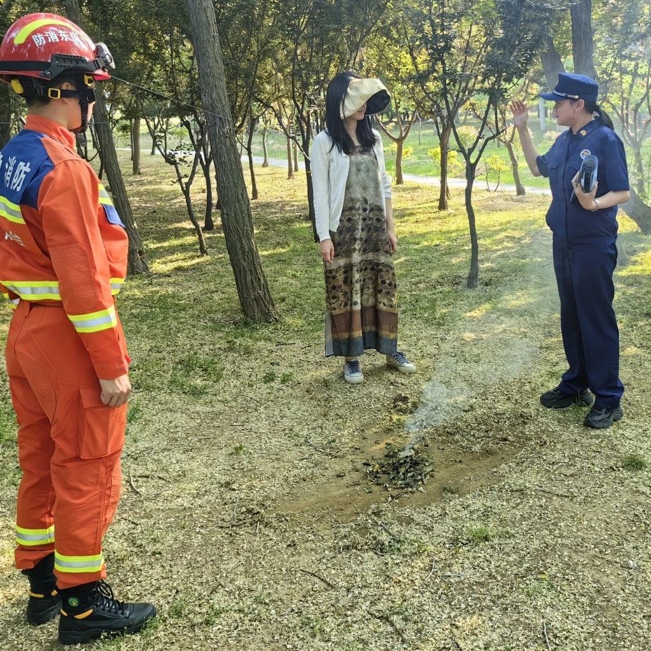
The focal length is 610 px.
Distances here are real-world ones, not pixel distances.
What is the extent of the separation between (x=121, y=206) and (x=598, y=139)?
662 cm

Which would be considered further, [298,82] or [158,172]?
[158,172]

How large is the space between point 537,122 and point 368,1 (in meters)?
26.5

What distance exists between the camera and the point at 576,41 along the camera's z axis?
6.88 meters

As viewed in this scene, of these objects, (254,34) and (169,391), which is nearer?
(169,391)

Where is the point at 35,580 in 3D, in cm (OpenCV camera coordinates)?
(-113, 100, 238)

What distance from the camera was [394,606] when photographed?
7.86 feet

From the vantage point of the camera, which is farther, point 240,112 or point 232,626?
point 240,112

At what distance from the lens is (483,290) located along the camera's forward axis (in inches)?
266

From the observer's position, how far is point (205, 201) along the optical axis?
15078mm

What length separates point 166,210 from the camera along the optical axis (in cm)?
1403

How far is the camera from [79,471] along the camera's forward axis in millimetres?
2082

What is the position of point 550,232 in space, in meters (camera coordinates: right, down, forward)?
(3.63, -1.49, 9.84)

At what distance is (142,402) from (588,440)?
9.85ft

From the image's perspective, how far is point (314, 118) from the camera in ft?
37.3

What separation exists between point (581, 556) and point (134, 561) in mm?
1966

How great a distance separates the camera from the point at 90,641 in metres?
2.30

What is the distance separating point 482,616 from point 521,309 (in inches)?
162

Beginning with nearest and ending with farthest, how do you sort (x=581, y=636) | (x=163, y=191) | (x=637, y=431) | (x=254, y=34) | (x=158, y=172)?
(x=581, y=636)
(x=637, y=431)
(x=254, y=34)
(x=163, y=191)
(x=158, y=172)

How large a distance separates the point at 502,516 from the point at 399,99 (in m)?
13.7

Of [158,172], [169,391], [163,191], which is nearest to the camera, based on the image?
[169,391]

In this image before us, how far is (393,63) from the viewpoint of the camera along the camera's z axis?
13156 millimetres

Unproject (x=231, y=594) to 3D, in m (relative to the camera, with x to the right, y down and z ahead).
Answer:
(-0.39, 1.11, 2.52)
